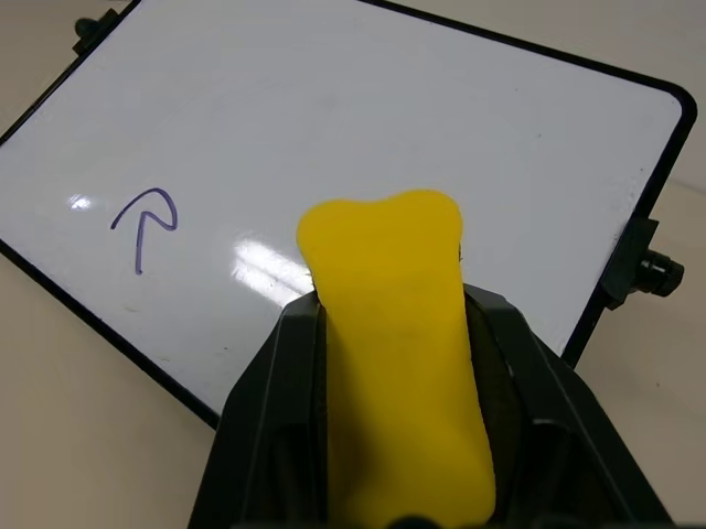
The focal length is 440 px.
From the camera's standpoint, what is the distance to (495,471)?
73 millimetres

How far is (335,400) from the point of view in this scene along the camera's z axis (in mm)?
83

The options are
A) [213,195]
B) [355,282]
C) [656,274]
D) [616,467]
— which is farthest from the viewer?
[213,195]

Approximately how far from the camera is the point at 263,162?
190 millimetres

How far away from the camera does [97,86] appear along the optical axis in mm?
229

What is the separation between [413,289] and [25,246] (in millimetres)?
197

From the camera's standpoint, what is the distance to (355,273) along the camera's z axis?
0.09 m

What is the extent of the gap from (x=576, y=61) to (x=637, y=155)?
4.5cm

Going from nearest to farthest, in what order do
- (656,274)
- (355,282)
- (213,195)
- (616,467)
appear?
(616,467)
(355,282)
(656,274)
(213,195)

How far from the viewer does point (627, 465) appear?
5.8 cm

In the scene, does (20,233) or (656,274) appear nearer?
(656,274)

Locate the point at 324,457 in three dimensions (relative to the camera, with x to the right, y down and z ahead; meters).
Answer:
(-0.003, 0.030, 0.067)

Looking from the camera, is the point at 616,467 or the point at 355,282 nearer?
the point at 616,467

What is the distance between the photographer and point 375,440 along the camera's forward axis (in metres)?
0.08

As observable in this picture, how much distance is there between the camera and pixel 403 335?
0.279ft

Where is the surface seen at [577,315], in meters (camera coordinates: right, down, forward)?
(0.073, 0.016, 0.136)

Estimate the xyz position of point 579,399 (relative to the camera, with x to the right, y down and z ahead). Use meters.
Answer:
(0.035, 0.020, 0.065)

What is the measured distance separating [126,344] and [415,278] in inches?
5.32

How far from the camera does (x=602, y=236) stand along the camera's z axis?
142mm

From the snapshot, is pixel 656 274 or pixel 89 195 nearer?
pixel 656 274

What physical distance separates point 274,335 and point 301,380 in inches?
0.62

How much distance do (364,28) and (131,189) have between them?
0.428ft

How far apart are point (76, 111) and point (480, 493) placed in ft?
0.83
